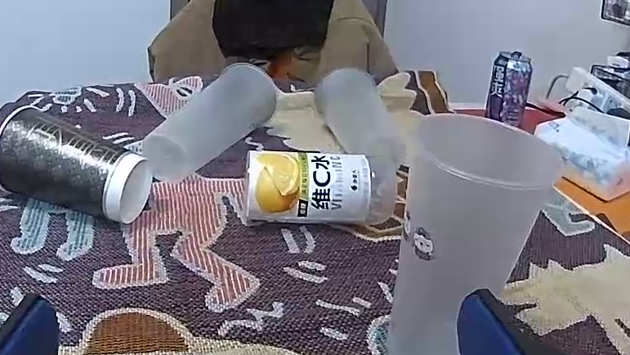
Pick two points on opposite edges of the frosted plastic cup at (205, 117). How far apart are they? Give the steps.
Real size ≈ 6.8 cm
Edge pixels: (190, 99), (228, 146)
Apparent size = sqrt((228 - 190)^2 + (146 - 99)^2) = 60 px
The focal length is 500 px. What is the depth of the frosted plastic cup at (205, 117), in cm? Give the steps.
Distance = focal length * real size / apparent size = 500 * 6.8 / 60 = 56.7 cm
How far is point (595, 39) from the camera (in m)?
1.009
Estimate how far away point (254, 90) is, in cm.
59.9
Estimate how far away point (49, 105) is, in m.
0.611
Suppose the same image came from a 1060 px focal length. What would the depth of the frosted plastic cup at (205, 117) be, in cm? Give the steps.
Distance = focal length * real size / apparent size = 1060 * 6.8 / 60 = 120.1 cm
